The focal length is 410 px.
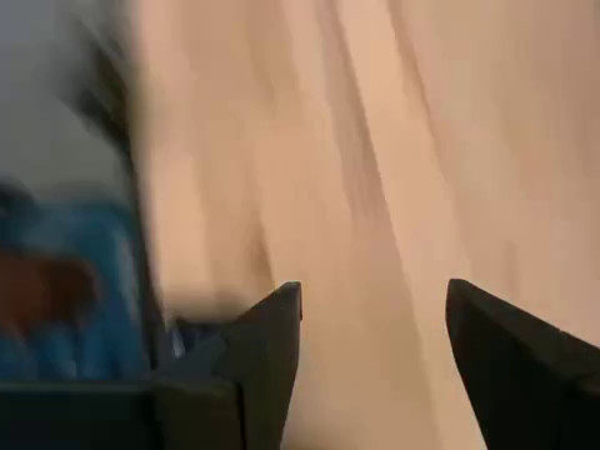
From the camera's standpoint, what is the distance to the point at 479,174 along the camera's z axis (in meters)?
0.31

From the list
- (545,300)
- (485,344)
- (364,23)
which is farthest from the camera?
(364,23)

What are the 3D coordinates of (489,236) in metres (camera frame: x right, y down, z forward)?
(0.144, 0.009, 0.298)

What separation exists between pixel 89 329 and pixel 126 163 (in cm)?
15.0

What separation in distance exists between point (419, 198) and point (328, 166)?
0.256ft

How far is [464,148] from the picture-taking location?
0.31 metres

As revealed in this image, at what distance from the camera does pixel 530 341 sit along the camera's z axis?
0.218ft

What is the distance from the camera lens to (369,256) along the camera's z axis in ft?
1.03

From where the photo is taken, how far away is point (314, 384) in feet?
1.01

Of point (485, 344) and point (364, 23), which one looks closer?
point (485, 344)

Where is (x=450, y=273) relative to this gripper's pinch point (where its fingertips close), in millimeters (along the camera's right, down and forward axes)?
(95, 17, 192)

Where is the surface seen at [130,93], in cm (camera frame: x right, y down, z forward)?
(-14.4, -11.2, 35.7)

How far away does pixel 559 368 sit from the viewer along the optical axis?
0.190ft

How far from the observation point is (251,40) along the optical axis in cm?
35.0

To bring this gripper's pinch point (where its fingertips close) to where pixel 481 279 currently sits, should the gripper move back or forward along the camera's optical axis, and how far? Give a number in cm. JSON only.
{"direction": "forward", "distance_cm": 18.6}

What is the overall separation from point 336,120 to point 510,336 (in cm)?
28.8

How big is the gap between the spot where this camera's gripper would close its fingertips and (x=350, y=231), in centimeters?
21.5

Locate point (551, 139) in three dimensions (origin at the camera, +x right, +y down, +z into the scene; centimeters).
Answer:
(19.5, -6.6, 29.9)

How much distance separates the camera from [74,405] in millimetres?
36

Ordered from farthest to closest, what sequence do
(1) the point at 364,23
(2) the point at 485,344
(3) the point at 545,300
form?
1. (1) the point at 364,23
2. (3) the point at 545,300
3. (2) the point at 485,344

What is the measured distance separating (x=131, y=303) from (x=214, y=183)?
4.89 inches

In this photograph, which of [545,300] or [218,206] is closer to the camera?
[545,300]

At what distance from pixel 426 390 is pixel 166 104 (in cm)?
31.6

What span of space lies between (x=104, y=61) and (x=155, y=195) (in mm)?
114

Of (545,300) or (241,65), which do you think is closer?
(545,300)

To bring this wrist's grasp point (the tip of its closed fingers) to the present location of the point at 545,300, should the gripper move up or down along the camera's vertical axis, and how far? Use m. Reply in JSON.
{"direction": "down", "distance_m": 0.036}

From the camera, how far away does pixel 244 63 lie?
0.35 m
